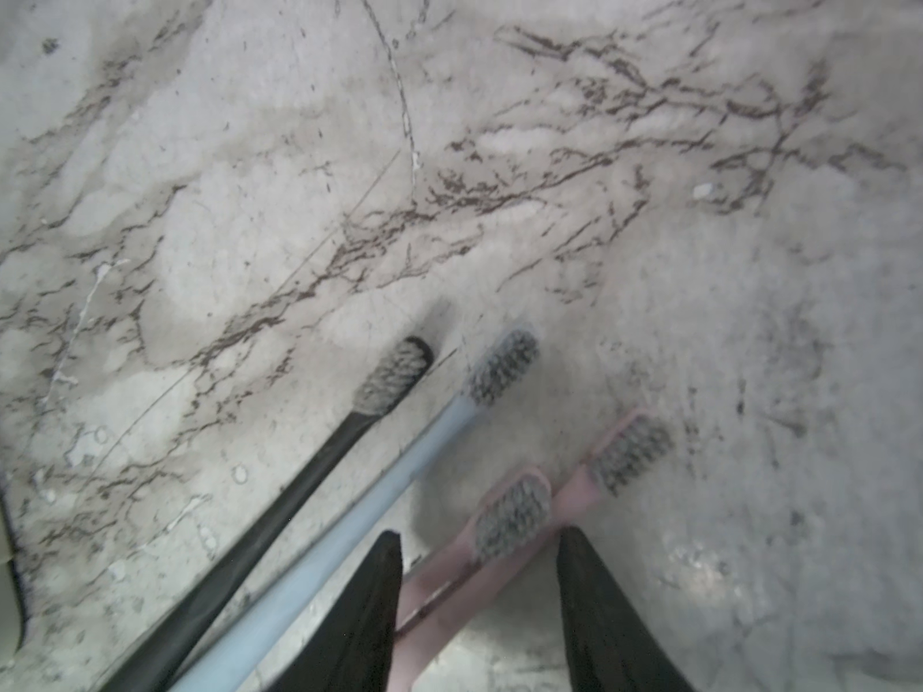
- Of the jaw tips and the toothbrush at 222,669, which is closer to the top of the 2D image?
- the jaw tips
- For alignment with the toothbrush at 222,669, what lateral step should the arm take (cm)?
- left by 7.4 centimeters
